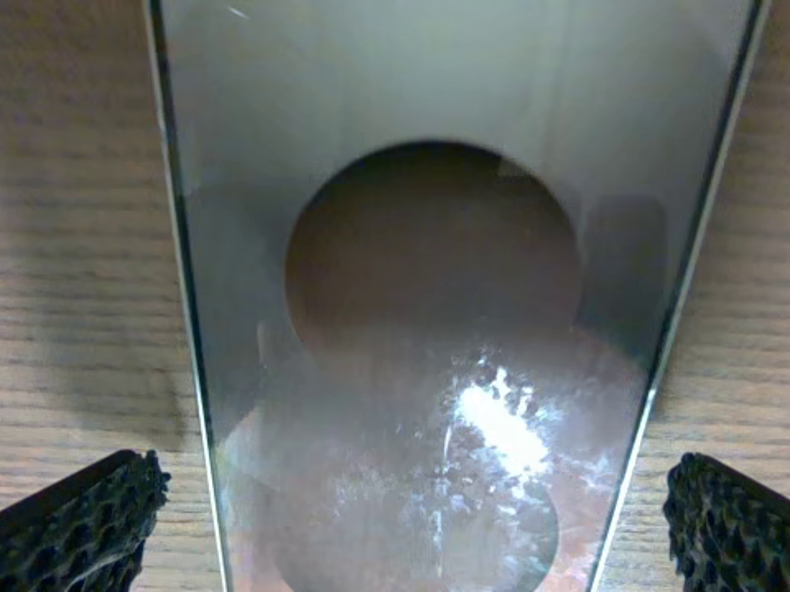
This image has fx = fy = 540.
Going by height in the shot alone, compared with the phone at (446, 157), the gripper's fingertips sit lower.
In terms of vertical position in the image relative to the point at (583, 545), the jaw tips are further up.
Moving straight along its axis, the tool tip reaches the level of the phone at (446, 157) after 1 cm.
